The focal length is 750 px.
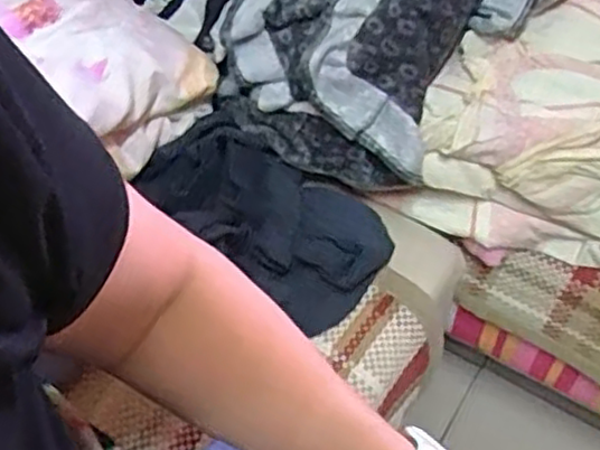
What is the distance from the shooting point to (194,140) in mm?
722

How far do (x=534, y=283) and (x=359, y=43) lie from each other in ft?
1.03

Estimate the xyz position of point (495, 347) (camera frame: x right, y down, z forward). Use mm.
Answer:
(227, 142, 867)

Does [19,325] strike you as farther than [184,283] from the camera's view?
No

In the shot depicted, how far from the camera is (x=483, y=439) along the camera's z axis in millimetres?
1107

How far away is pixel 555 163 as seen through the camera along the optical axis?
2.212 ft

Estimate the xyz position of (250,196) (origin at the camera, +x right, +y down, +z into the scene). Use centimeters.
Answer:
(-4.3, -2.5, 65.3)

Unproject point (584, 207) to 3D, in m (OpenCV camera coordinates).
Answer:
(0.268, -0.016, 0.699)

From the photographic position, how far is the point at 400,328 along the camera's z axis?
67.4cm

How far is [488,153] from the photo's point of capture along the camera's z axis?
0.68 metres

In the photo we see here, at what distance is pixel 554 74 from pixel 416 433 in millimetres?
387

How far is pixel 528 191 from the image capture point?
69.2cm

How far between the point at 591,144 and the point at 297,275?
0.29 m

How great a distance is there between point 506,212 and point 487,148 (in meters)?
0.08

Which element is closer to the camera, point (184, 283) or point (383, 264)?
point (184, 283)

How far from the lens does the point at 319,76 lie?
67.9 cm

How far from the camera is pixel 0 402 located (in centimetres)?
25.2

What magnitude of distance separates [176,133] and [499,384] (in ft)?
2.06

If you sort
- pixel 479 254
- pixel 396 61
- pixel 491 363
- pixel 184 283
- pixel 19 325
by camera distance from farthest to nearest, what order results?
pixel 491 363 → pixel 479 254 → pixel 396 61 → pixel 184 283 → pixel 19 325

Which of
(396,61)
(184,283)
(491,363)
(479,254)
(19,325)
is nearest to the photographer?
(19,325)

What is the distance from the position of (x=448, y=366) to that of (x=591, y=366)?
342 millimetres

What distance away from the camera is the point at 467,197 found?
2.376 feet

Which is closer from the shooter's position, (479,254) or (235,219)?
(235,219)
